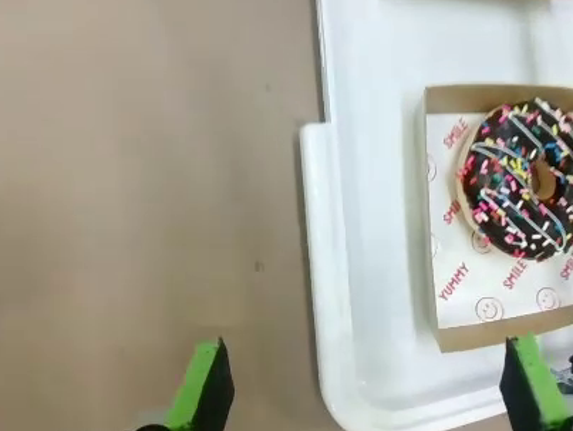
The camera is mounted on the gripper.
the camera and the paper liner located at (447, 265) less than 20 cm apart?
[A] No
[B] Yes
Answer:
A
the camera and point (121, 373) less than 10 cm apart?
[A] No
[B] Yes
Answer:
A
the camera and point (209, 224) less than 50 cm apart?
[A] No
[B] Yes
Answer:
B
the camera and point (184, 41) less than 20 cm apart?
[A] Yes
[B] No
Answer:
B
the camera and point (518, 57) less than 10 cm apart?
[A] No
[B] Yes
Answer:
A
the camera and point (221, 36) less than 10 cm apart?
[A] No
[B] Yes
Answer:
A
